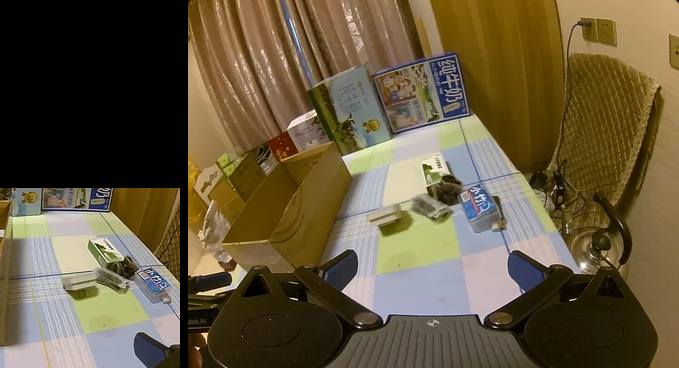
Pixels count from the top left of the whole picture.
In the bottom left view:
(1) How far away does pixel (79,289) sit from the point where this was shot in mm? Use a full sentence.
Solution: Seen from the camera, pixel (79,289) lies at a depth of 459 mm.
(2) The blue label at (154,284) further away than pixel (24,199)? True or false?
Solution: False.
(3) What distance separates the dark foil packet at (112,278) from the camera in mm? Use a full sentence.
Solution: In this image, the depth of the dark foil packet at (112,278) is roughly 474 mm.
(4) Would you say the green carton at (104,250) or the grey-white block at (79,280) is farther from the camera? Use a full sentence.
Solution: Of the green carton at (104,250) and the grey-white block at (79,280), the one with the larger depth is the green carton.
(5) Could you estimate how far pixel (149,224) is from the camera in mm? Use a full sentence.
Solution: In camera coordinates, pixel (149,224) has a depth of 1117 mm.
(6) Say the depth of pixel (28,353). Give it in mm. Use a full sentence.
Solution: As far as I can tell, pixel (28,353) is 316 mm from the camera.
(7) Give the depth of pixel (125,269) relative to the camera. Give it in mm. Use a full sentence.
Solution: Seen from the camera, pixel (125,269) lies at a depth of 500 mm.
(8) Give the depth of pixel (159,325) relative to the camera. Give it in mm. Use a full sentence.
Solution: The camera sees pixel (159,325) at a depth of 414 mm.
